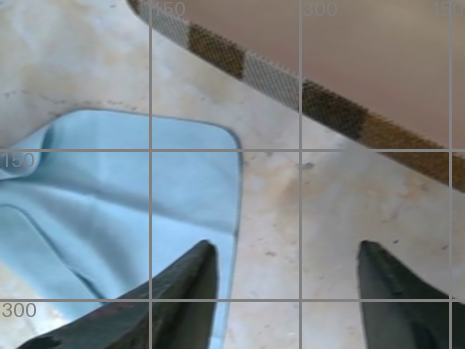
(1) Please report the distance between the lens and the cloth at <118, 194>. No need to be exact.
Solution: 204 mm.
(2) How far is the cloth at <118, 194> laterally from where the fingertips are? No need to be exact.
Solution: Left 74 mm.
